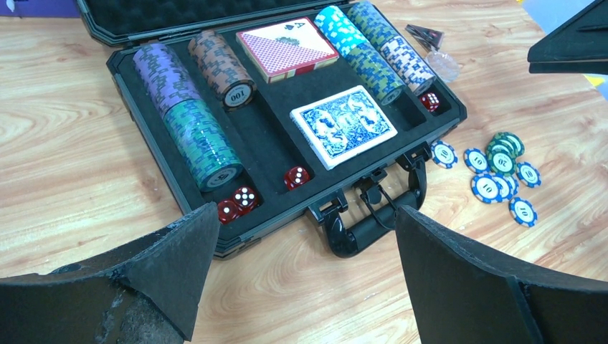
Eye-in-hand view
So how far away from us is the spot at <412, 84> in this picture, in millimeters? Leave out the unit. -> 356
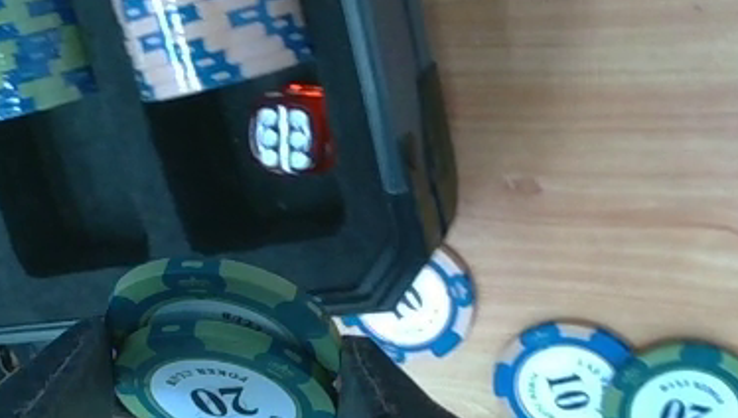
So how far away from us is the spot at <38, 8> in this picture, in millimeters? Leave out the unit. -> 180
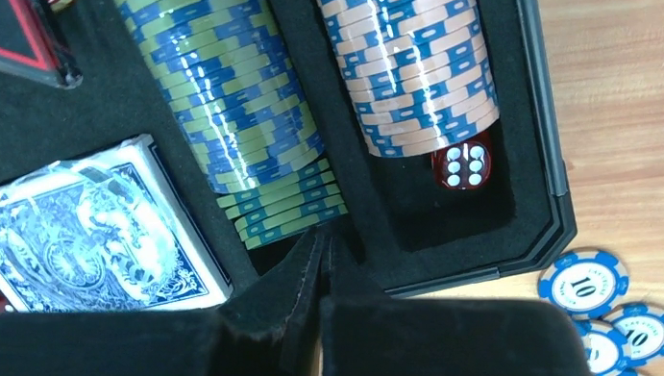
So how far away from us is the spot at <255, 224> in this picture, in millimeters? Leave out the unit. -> 125
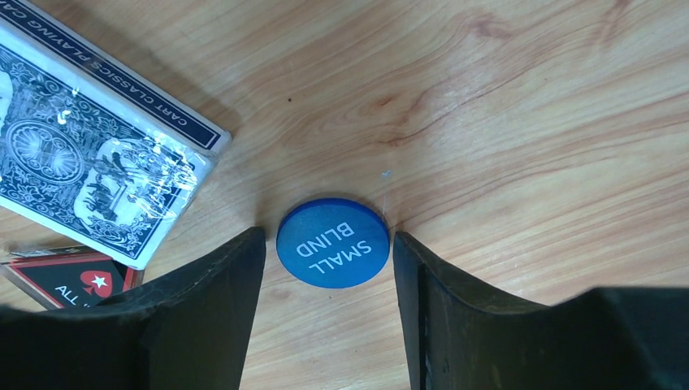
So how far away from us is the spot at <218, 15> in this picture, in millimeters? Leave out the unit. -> 104
